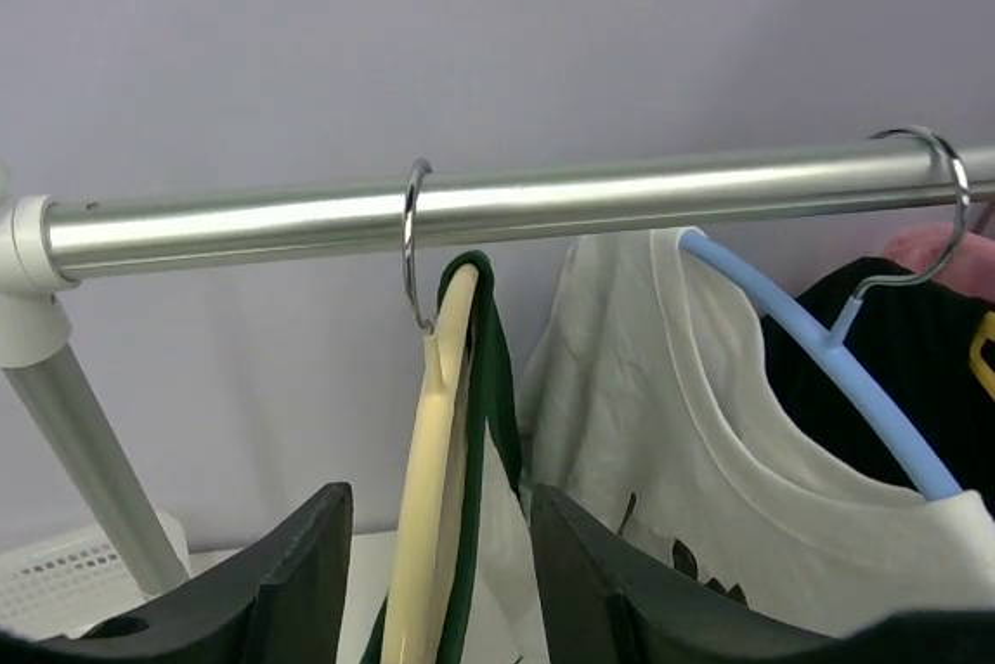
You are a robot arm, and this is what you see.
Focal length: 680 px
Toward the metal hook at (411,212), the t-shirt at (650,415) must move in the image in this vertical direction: up.
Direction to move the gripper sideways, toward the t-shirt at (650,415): right.
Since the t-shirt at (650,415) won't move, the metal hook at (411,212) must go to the right in the image to meet it.
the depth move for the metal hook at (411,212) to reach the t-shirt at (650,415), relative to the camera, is farther
